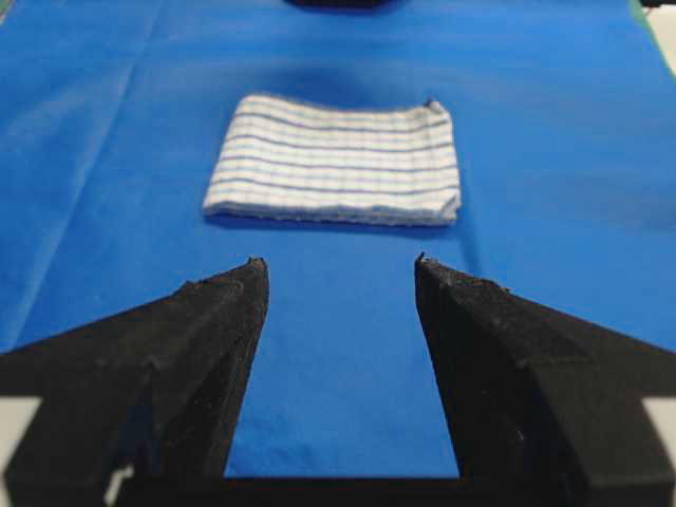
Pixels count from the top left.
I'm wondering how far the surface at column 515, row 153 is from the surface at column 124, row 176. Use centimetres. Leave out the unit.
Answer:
31.1
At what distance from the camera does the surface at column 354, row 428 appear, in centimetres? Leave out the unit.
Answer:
36.6
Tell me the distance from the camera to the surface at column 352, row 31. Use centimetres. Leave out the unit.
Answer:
68.9
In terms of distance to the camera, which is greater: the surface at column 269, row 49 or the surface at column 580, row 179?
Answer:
surface at column 269, row 49
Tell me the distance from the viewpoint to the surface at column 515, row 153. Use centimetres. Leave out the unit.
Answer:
54.4
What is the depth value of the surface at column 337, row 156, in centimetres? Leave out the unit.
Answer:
52.7
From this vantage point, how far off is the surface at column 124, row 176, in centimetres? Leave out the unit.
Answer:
51.6
